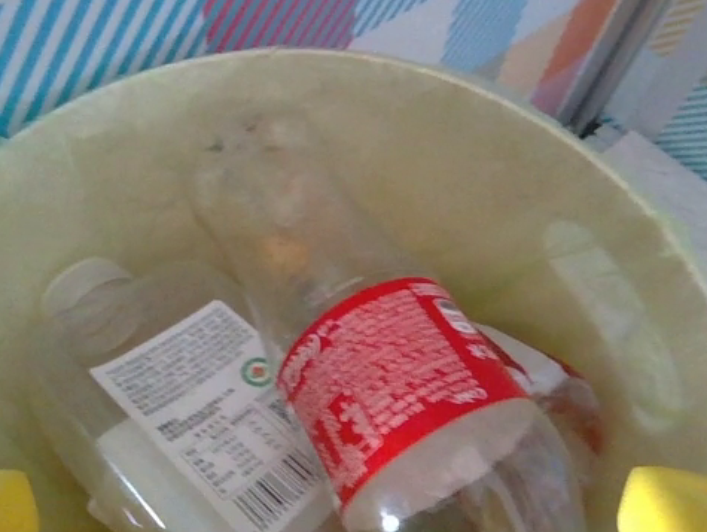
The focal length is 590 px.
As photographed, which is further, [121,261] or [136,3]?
[121,261]

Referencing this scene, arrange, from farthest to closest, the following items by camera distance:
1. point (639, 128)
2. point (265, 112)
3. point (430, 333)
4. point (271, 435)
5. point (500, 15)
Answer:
point (639, 128) > point (500, 15) > point (265, 112) > point (271, 435) > point (430, 333)

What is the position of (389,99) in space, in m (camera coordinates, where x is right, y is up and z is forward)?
(0.014, 0.069, 0.244)

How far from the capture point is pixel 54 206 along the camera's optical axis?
0.701ft

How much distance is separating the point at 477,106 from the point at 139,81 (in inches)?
5.09

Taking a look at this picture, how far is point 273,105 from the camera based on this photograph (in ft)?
0.80

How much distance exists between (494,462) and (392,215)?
0.16 metres

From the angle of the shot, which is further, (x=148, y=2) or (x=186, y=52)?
(x=186, y=52)

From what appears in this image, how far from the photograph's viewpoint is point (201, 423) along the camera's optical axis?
0.20 m

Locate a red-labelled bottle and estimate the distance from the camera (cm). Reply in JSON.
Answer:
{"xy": [398, 397], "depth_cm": 15.4}

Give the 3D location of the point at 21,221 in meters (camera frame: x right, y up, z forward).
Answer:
(-0.119, 0.016, 0.203)

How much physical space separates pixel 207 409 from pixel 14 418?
0.08 metres

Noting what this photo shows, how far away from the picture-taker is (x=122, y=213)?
0.25 metres

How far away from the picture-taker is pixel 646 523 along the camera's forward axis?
0.288 ft

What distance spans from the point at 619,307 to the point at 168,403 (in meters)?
0.17

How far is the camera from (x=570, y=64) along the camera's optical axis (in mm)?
590

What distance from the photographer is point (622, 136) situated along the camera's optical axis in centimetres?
65.2

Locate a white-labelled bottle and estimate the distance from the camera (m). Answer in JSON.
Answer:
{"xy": [198, 413], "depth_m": 0.198}

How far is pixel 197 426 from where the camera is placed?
0.636 ft
